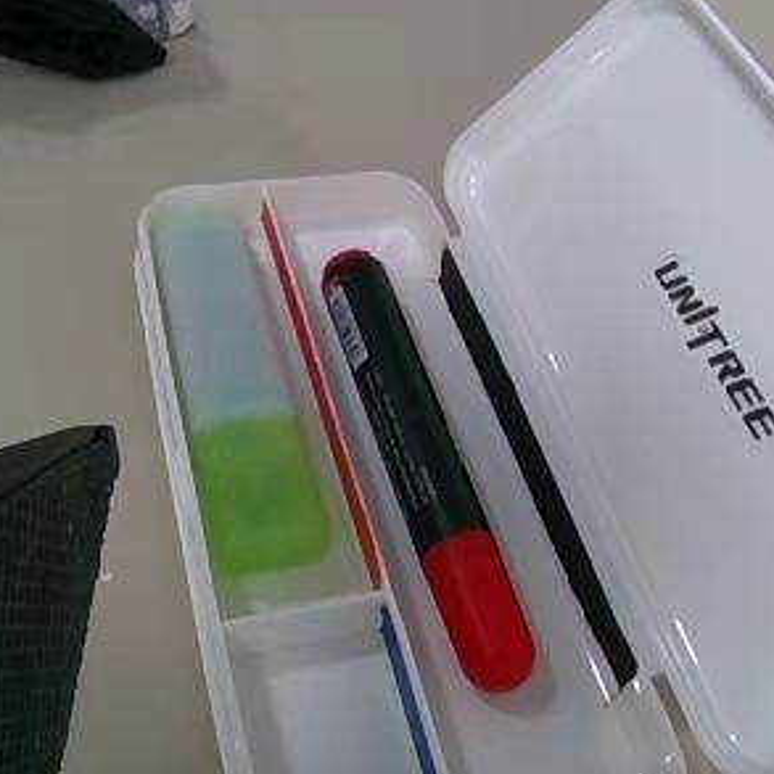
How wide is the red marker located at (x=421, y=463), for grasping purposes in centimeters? about 1.7 cm
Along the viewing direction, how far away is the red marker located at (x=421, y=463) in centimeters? about 24.5 cm
